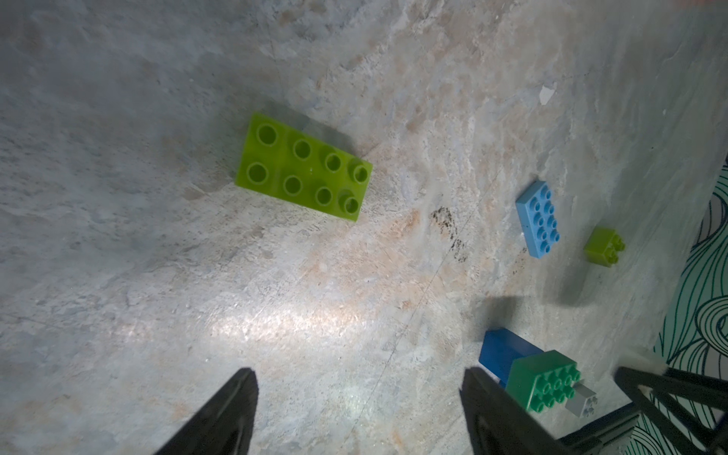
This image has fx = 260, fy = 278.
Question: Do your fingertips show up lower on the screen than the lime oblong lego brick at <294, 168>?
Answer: yes

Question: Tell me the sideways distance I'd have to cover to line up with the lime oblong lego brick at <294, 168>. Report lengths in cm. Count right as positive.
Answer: -3

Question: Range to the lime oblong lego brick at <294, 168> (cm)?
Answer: 12

